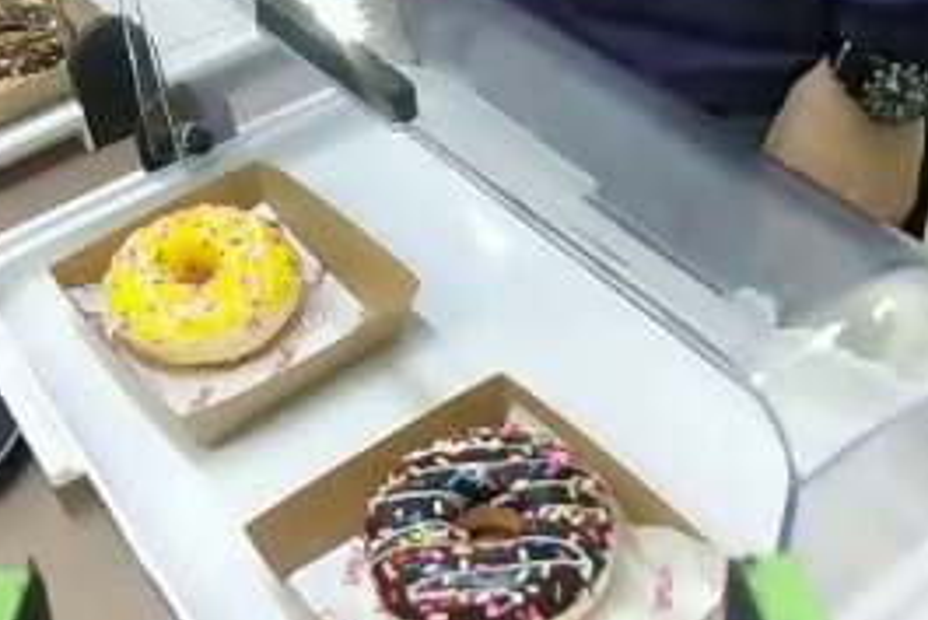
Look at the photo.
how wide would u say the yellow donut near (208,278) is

9.6 centimeters

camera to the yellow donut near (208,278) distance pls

60.3 centimeters

